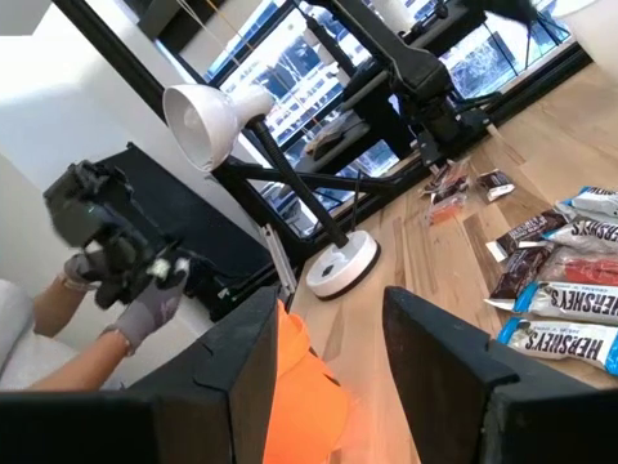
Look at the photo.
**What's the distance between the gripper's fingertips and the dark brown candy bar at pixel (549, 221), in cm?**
That's about 35.9 cm.

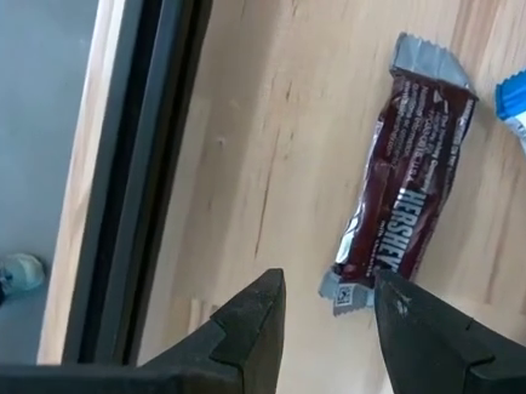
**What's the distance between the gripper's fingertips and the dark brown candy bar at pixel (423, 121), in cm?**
That's about 5.8 cm.

